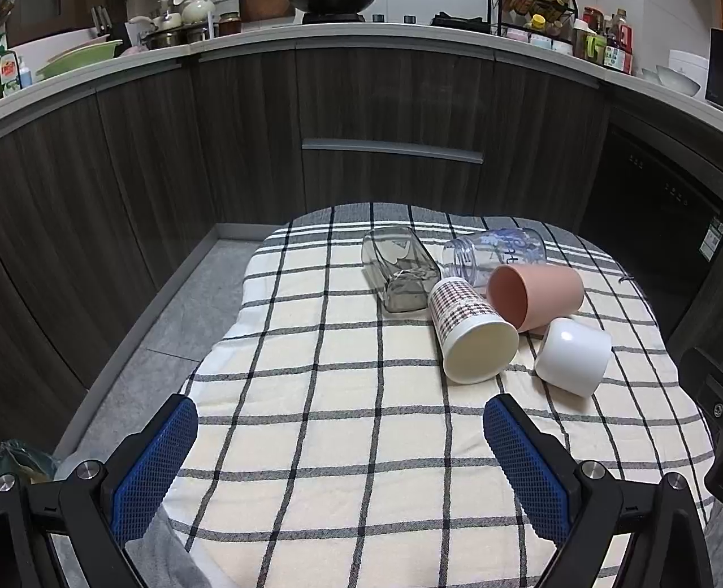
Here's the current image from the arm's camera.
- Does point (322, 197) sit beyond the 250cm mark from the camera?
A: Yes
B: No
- B: No
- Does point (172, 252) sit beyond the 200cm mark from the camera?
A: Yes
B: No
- B: No
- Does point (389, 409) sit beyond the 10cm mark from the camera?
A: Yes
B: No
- A: Yes
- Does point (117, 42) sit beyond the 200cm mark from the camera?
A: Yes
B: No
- B: No
